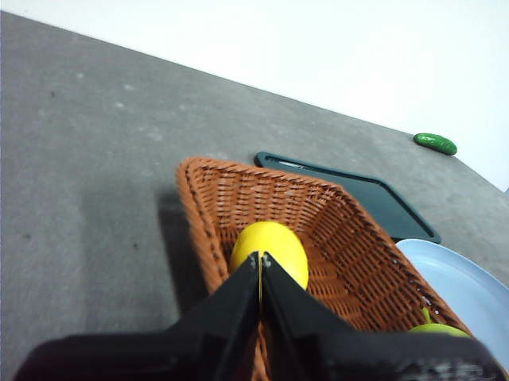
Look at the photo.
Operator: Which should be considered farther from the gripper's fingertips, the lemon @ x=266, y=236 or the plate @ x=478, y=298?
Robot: the plate
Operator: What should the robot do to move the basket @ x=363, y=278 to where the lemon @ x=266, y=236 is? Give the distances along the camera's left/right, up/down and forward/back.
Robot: 9.0cm to the left; 4.8cm up; 7.1cm back
